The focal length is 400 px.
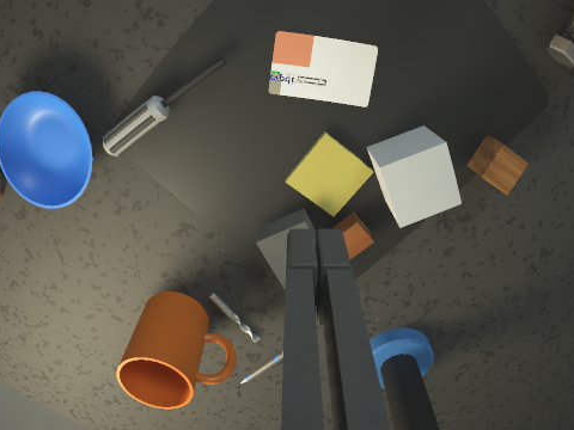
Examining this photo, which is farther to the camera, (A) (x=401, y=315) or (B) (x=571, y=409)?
(B) (x=571, y=409)

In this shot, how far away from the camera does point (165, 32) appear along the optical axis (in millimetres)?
303

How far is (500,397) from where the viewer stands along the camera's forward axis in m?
0.512

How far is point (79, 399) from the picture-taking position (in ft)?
1.689

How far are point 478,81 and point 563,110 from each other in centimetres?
10.8

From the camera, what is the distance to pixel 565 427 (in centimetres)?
58.0

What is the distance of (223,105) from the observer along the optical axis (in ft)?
1.080

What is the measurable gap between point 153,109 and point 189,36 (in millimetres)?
68

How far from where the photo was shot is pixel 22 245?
15.53 inches

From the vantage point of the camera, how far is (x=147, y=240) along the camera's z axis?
15.33 inches

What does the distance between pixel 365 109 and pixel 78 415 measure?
2.049 ft

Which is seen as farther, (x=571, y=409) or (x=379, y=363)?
(x=571, y=409)

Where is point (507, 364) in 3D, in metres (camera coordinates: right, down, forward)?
(0.314, 0.216, 0.478)

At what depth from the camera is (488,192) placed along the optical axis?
364 mm

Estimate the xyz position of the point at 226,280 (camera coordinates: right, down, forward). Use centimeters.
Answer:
(-6.3, 6.8, 40.9)

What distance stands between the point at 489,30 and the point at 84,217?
434 mm
